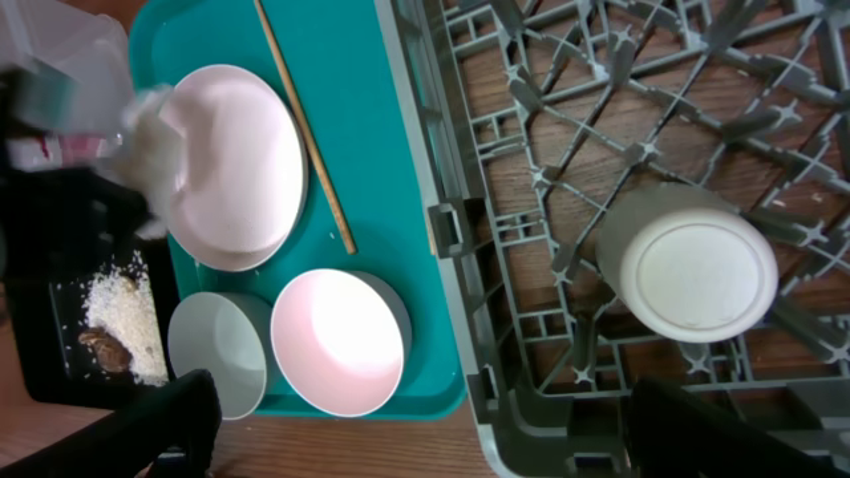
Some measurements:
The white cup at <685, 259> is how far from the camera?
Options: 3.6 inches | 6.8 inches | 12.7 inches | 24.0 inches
6.8 inches
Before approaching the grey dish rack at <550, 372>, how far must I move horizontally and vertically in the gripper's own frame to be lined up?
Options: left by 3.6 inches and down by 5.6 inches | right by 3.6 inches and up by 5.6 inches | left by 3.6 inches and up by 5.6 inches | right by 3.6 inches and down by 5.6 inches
right by 3.6 inches and down by 5.6 inches
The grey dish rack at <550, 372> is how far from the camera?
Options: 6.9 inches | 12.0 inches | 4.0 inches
12.0 inches
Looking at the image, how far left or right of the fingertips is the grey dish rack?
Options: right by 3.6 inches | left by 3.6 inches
right by 3.6 inches
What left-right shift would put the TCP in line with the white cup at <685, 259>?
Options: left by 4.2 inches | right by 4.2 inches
right by 4.2 inches
